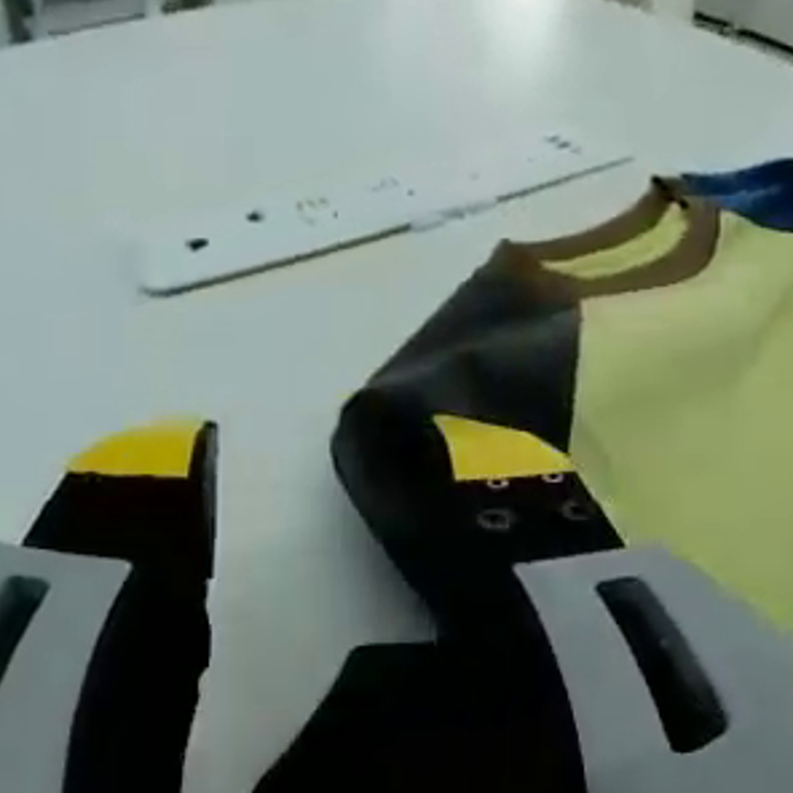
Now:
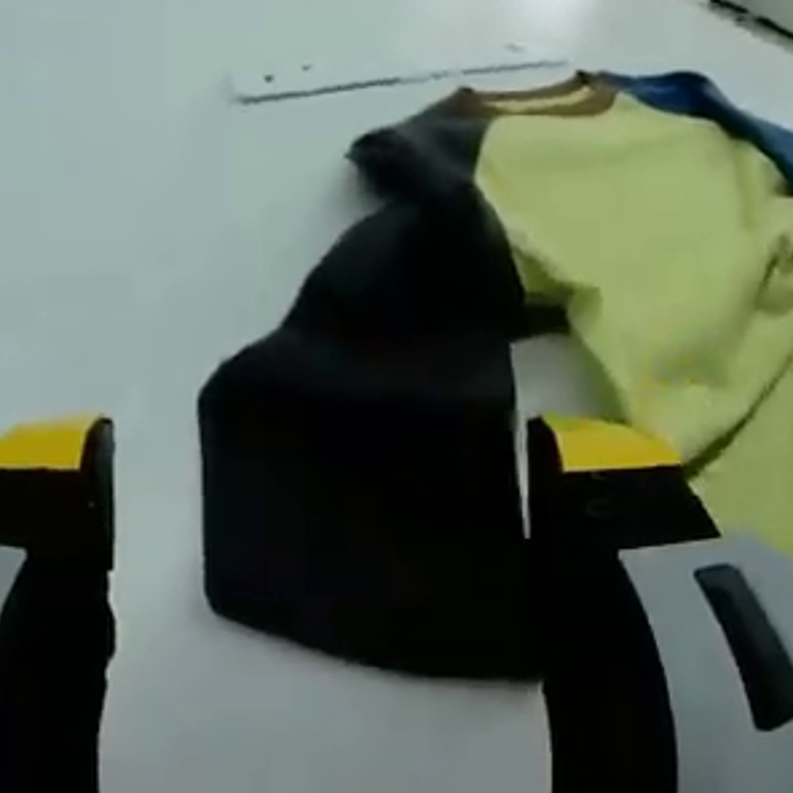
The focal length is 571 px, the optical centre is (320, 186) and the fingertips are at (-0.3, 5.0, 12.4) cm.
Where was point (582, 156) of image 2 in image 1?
[709, 362]
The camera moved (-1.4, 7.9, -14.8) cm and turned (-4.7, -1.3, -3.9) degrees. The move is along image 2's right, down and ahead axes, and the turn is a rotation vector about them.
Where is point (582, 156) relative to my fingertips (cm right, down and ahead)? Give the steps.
Same point in image 1: (709, 362)
Lens distortion: too large to triangulate
Estimated depth ≈ 31.9 cm
Right of the camera ≈ 15.9 cm
Down from the camera ≈ -1.8 cm
From the fingertips = (right, down, depth) − fingertips = (15.9, -1.8, 31.9) − (-0.3, 5.0, 12.4) = (16.2, -6.8, 19.5) cm
Would the fingertips close on that exact spot? no
